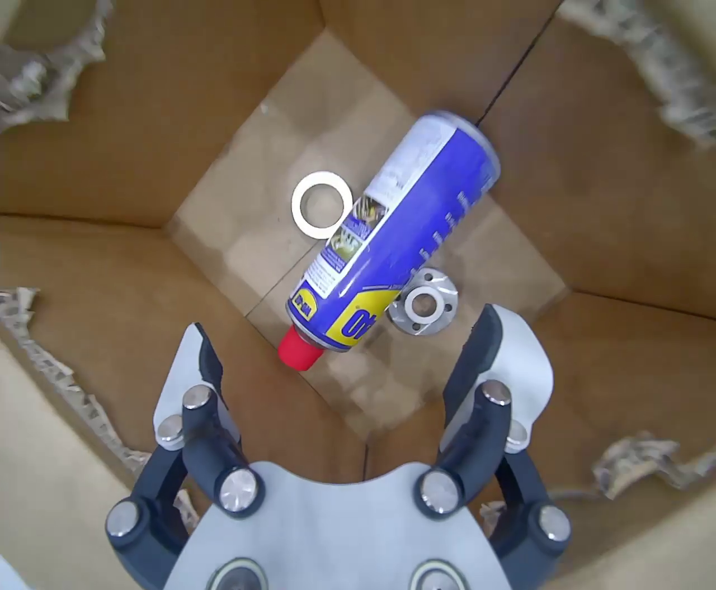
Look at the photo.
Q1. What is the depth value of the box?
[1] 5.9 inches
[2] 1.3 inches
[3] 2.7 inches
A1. [1]

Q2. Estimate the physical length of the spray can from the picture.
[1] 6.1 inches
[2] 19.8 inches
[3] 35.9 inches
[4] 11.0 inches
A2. [1]

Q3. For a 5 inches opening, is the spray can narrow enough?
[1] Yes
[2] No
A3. [1]

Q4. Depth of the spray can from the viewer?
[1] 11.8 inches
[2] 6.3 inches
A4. [2]

